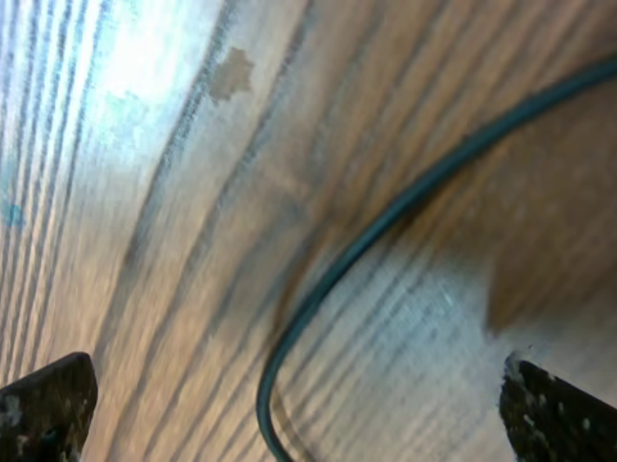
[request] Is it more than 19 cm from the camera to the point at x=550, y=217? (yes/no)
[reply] No
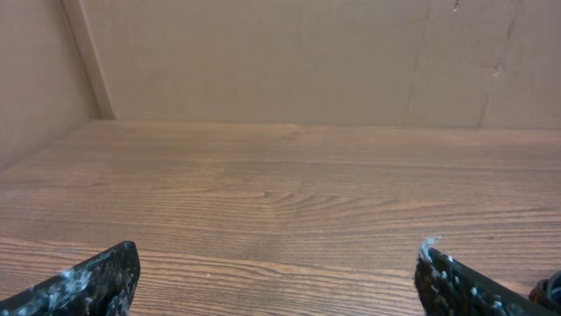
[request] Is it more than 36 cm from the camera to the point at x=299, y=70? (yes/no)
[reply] Yes
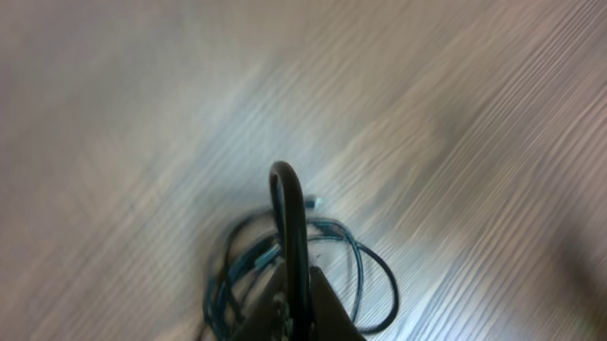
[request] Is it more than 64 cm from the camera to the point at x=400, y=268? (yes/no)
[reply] No
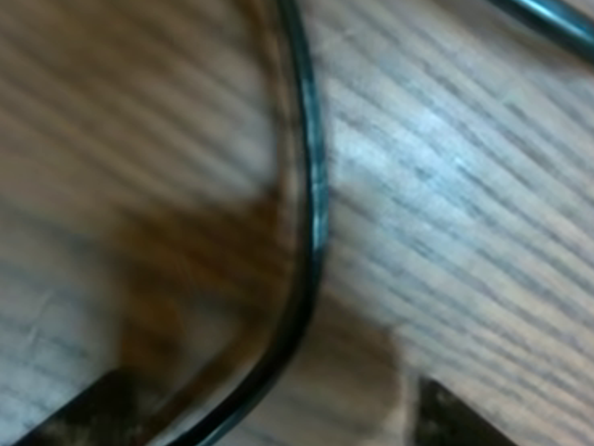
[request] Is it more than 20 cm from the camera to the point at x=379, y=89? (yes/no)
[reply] No
